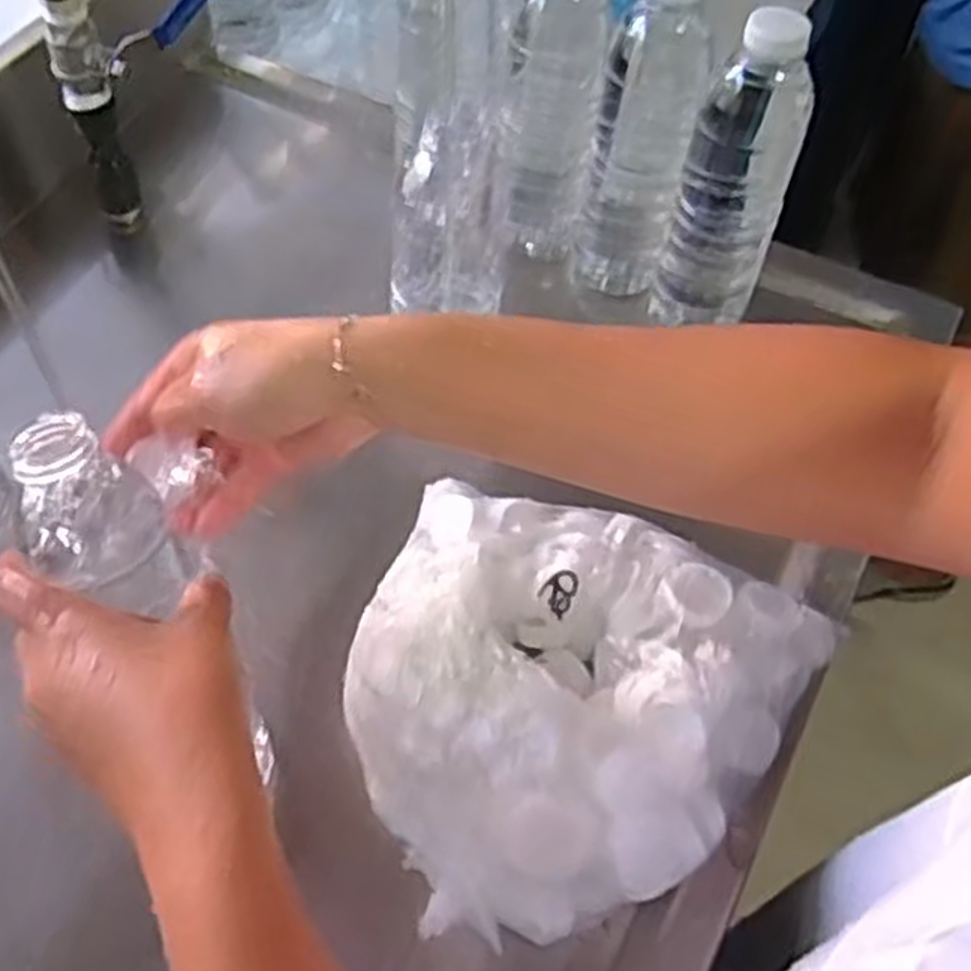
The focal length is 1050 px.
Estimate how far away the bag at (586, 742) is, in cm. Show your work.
Opposite edges: (645, 520), (429, 937)
True size ≈ 22.2 cm
Size in the image = √((645 - 429)² + (937 - 520)²) = 470 px
Depth = focal length × true size / size in the image = 1050 × 22.2 / 470 = 49.6 cm
